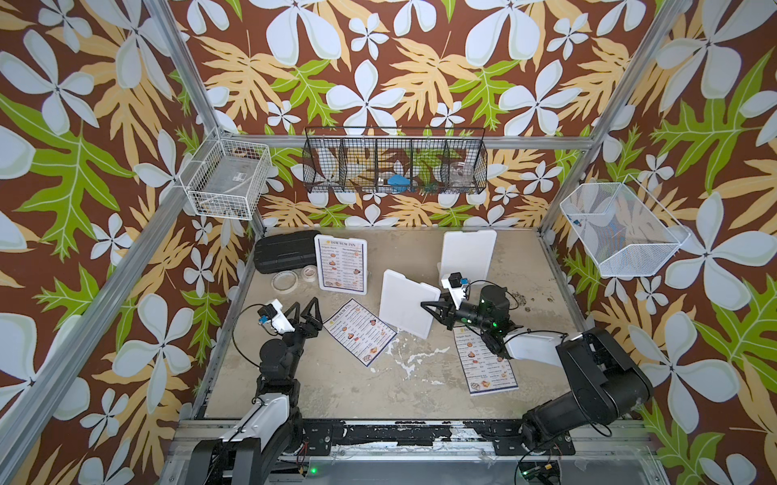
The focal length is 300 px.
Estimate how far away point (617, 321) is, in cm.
87.0
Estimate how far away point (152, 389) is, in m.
0.68
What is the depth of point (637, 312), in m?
0.79
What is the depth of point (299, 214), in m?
1.22
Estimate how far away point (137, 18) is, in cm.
65.4
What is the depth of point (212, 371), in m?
0.91
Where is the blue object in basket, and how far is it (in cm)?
(398, 183), 95.8 cm
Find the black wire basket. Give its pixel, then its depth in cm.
(355, 159), 101.1 cm
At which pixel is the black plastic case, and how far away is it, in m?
(274, 253), 1.068 m
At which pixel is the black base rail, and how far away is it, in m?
(315, 437), 0.754 m
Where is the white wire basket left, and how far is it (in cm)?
(225, 178), 86.4 cm
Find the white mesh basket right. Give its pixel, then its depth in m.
(623, 230), 0.841 m
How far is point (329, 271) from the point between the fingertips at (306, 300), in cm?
18.5
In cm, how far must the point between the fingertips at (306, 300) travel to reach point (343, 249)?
20.1
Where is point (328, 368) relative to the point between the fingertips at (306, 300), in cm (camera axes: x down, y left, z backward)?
21.0, -5.0, -5.8
